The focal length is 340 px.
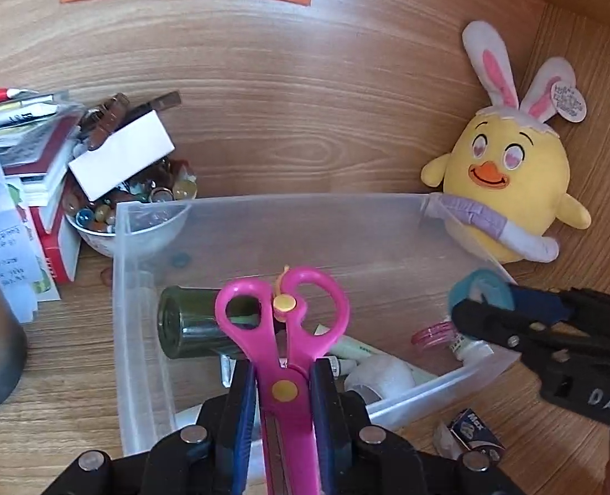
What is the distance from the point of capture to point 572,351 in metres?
0.099

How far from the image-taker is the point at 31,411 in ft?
0.459

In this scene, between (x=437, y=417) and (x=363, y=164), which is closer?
(x=437, y=417)

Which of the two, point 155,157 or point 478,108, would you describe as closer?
point 155,157

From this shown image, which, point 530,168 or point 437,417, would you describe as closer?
point 437,417

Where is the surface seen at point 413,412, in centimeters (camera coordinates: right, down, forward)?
(6.9, 10.0, 18.5)

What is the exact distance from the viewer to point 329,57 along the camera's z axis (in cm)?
28.7

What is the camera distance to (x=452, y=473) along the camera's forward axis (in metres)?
0.062

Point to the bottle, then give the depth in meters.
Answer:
(187, 327), 0.160 meters

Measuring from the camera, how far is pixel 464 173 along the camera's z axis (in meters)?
0.340

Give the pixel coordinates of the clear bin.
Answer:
[264, 202]

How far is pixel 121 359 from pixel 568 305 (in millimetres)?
229

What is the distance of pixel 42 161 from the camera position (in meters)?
0.154

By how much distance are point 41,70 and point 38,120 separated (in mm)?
109

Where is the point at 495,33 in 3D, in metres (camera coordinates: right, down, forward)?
(0.214, -0.244, 0.279)

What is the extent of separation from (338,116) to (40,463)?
38.0cm

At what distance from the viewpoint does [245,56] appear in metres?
0.260

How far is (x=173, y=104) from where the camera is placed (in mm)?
249

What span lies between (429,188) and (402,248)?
0.152 metres
